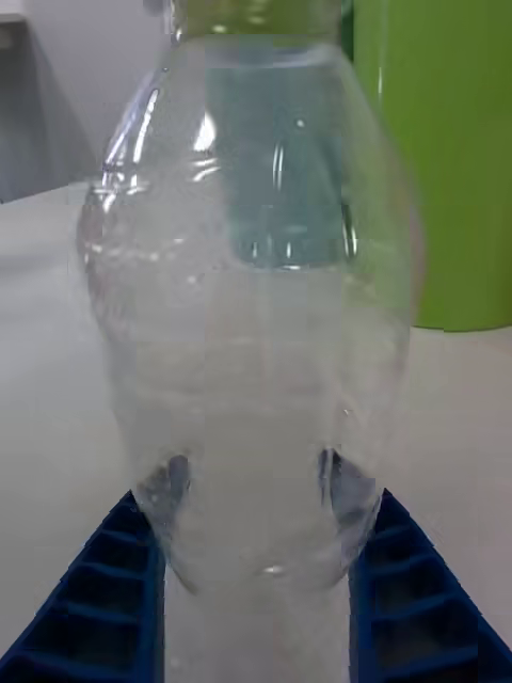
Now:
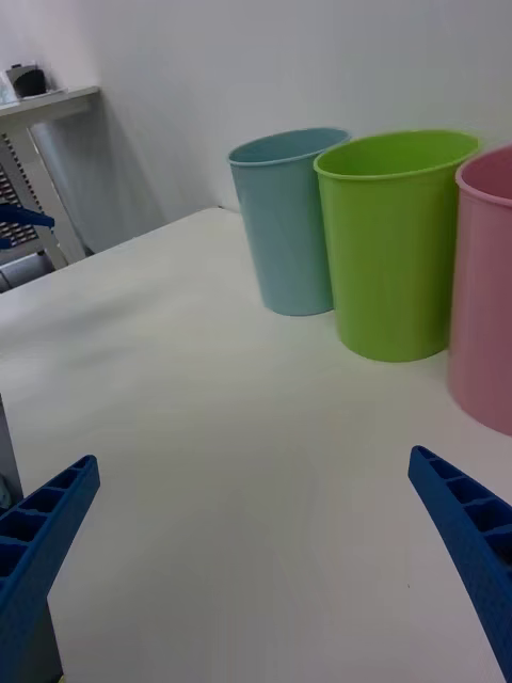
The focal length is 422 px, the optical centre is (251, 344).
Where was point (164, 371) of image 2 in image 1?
[71, 349]
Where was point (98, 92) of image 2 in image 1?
[23, 22]
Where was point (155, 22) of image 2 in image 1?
out of view
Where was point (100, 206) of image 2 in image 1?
[31, 179]
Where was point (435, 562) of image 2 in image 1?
out of view
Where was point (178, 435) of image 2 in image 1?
[81, 461]
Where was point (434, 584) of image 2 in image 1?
out of view
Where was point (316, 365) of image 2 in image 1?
[329, 337]
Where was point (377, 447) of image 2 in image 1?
[480, 484]
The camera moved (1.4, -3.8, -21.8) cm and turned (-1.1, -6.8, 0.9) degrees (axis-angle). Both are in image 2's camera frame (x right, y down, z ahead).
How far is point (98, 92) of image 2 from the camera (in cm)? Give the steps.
Match in image 1: (23, 22)
Lens distortion: too large to triangulate
Depth by eye ~ 142.1 cm
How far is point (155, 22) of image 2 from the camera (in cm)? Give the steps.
Match in image 1: out of view, so can't triangulate
Depth by eye ~ 94.8 cm
